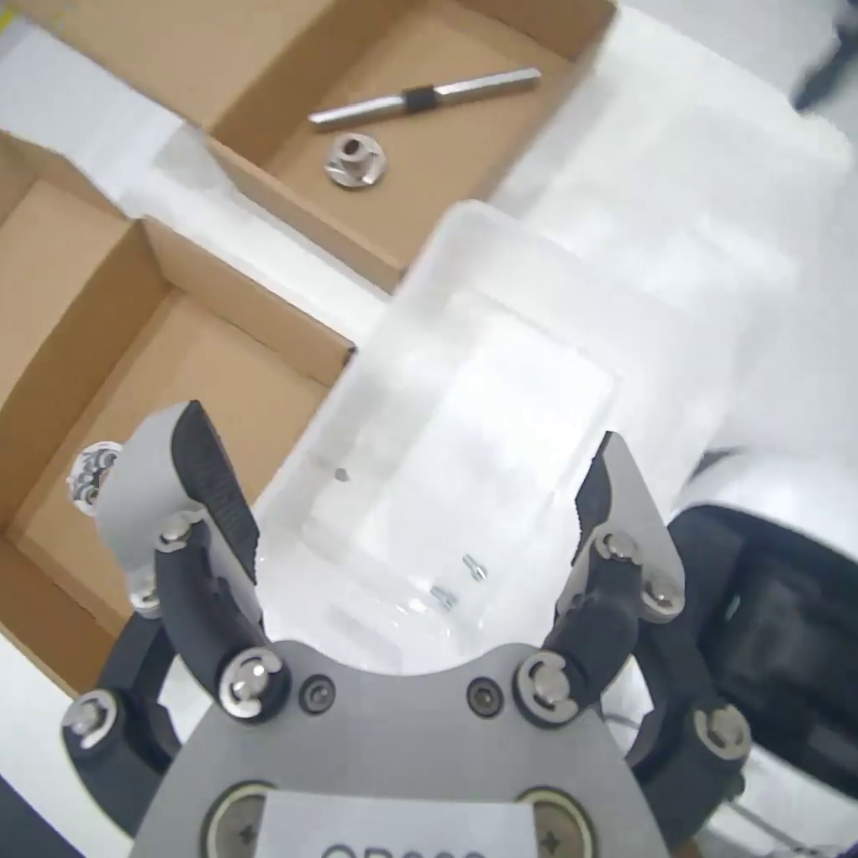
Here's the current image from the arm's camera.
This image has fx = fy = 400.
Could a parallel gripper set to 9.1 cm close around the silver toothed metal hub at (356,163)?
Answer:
yes
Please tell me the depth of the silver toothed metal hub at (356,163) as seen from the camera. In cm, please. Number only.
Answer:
37.2
